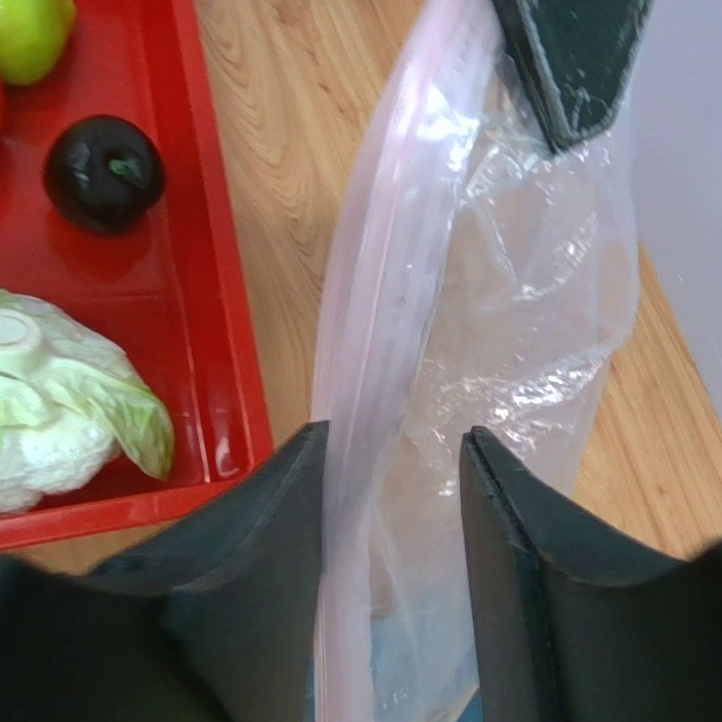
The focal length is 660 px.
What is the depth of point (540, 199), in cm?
14.7
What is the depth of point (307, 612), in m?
0.116
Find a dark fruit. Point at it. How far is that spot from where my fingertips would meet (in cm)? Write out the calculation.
Where the fingertips would meet: pixel (391, 442), depth ≈ 14.9 cm
Dark fruit: pixel (103, 172), depth ≈ 35.2 cm
Ahead = object depth - fingertip depth = 35.2 - 14.9 = 20.3 cm
Right of the fingertips ≈ -15.5 cm
Down from the fingertips ≈ -12.1 cm
Straight-line distance = √(ahead² + right² + down²) = √(20.3² + (-15.5)² + (-12.1)²) = 28.3 cm
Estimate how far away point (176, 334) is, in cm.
39.9
